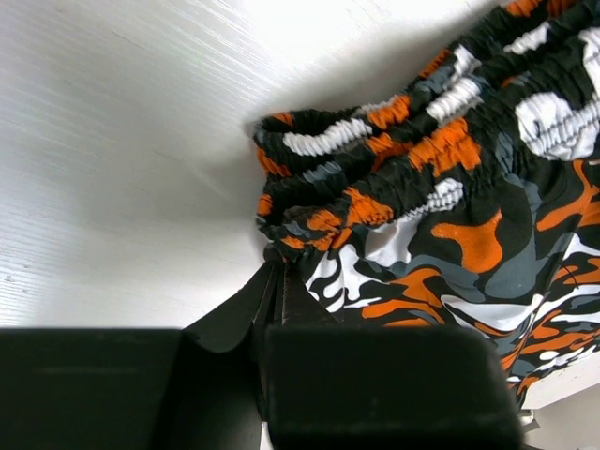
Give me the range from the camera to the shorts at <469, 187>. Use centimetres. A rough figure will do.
13 cm
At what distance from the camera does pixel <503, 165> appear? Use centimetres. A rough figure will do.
13 cm
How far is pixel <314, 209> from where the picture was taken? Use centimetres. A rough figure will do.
14 cm
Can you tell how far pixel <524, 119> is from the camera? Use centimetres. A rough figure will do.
12 cm
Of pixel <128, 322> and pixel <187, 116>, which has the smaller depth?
pixel <187, 116>
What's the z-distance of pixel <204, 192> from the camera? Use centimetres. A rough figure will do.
16 cm
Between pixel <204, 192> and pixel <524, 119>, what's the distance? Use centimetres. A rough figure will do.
12 cm
